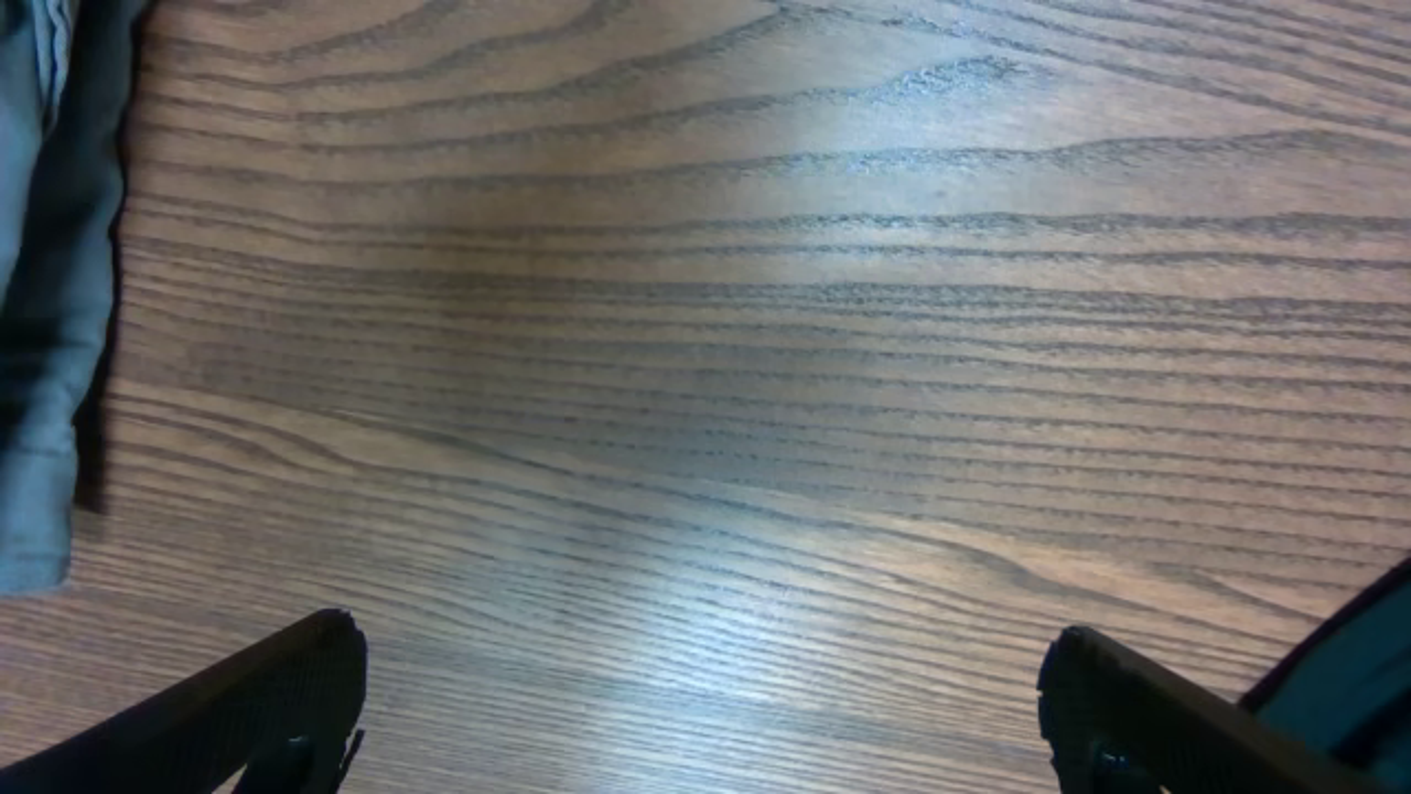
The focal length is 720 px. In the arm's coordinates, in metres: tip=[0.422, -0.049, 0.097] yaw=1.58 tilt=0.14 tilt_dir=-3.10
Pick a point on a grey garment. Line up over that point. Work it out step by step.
Grey garment: at (40, 62)
Where the gripper would land: (707, 406)
Error right in the image: about -0.124 m
Error up in the image: about 0.078 m
Image right, in the arm's axes = (cos(yaw), sin(yaw)) = (cos(1.58), sin(1.58)) = (-0.009, 1.000)
Image up, in the arm's axes = (-sin(yaw), cos(yaw)) = (-1.000, -0.009)
Move = error right * image right + error up * image up = -0.124 * (-0.009, 1.000) + 0.078 * (-1.000, -0.009) = (-0.077, -0.125) m
Goal = tip + move = (0.422, -0.049) + (-0.077, -0.125) = (0.345, -0.174) m
Distance to move = sqrt((-0.077)^2 + (-0.125)^2) = 0.147 m
Lined up before the move (within 0.02 m)? 0.147 >= 0.02, so no
